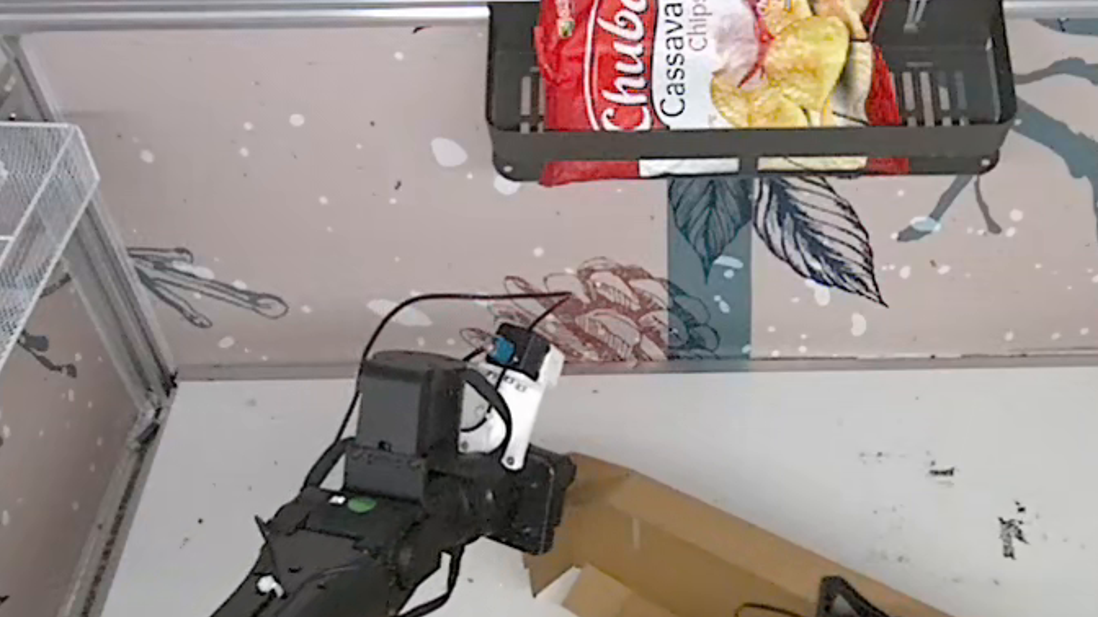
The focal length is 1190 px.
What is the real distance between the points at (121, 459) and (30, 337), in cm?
20.0
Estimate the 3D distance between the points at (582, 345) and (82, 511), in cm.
52.0
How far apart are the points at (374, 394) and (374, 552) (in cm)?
11.1
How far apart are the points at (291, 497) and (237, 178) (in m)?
0.55
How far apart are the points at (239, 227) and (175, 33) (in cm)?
20.6
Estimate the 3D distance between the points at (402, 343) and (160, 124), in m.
0.31
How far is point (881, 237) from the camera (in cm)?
117.7
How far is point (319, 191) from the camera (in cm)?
112.4
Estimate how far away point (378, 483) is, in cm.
69.9
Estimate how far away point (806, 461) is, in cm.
115.3
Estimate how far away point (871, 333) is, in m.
1.25
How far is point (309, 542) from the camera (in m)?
0.63
